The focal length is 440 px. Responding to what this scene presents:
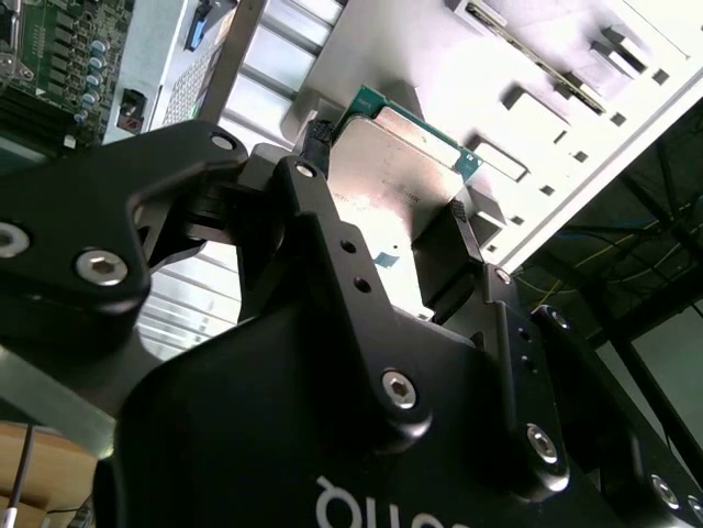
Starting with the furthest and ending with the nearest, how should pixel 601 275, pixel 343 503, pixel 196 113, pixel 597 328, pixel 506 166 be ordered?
pixel 597 328 → pixel 601 275 → pixel 506 166 → pixel 196 113 → pixel 343 503

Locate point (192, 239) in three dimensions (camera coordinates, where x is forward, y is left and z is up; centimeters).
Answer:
(10.5, 3.8, 0.6)

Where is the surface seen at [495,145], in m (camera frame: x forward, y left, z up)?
(0.368, -0.124, 0.099)

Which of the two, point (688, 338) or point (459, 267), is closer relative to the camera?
point (459, 267)

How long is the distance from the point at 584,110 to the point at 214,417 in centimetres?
38.9

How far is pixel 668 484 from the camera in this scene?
8.8 cm

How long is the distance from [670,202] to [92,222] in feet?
4.131

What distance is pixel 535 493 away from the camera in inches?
2.77

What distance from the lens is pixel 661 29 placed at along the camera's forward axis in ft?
1.043

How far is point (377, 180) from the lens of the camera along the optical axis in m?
0.144

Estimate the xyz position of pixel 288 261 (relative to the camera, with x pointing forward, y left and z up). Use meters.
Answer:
(0.099, 0.014, 0.000)

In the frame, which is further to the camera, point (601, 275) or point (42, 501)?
point (601, 275)

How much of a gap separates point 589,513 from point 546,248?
5.019 feet

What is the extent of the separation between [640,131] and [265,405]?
0.424 metres

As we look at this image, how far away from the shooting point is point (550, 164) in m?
0.383

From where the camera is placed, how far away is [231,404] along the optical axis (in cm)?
6.2

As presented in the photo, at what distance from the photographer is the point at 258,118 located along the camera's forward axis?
0.358 metres

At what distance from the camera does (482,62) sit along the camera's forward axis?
327 mm

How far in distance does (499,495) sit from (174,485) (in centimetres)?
5.1

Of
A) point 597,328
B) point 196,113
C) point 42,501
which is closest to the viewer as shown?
point 196,113

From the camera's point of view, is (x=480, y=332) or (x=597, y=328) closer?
(x=480, y=332)

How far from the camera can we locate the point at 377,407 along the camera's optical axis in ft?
0.206

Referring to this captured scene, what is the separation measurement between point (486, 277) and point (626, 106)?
0.329 meters
